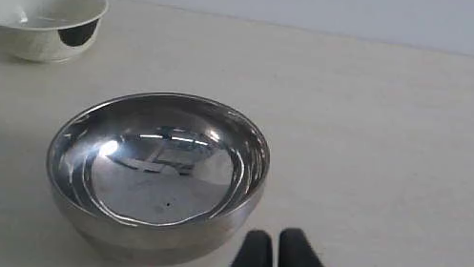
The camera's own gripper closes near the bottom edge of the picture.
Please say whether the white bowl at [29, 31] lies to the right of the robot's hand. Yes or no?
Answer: No
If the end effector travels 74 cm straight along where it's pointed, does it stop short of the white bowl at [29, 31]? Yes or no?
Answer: No
